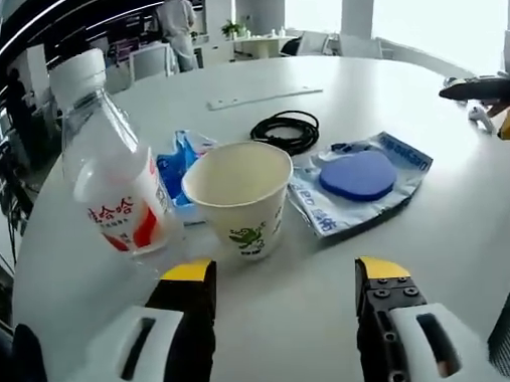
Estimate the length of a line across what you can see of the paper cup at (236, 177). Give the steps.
Actual span ≈ 7.7 cm
Opposite edges: (223, 242), (244, 142)
Apparent span = √((244 − 223)² + (242 − 142)²) = 102 px
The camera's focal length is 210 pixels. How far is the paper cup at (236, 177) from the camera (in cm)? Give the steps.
Distance = focal length × actual span / apparent span = 210 × 7.7 / 102 = 15.9 cm
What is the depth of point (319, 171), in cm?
25.2
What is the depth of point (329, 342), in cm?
11.4
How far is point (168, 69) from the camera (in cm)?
175.9
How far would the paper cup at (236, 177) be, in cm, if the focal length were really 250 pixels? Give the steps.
Distance = focal length × actual span / apparent span = 250 × 7.7 / 102 = 18.9 cm
